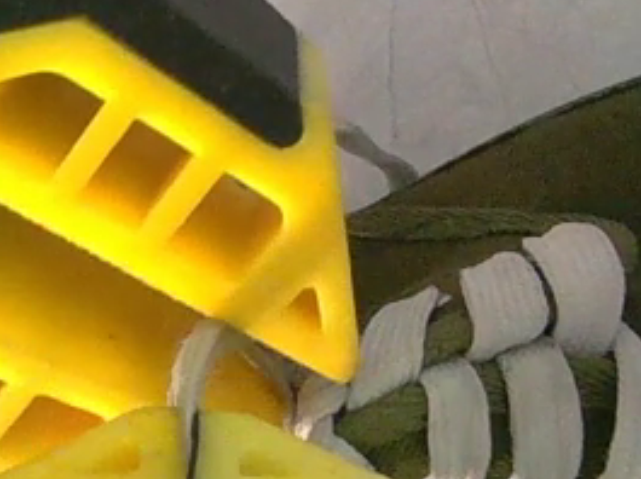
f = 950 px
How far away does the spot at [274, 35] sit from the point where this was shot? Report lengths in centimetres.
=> 10.6 cm
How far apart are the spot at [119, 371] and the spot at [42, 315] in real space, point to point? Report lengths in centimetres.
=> 1.1 cm
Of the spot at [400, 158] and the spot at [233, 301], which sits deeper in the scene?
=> the spot at [400, 158]
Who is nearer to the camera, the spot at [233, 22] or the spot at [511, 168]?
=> the spot at [233, 22]
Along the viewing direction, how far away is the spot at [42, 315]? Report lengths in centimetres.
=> 10.7 cm
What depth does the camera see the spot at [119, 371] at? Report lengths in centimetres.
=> 10.9 cm
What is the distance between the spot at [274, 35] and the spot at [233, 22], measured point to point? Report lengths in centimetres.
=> 1.2 cm
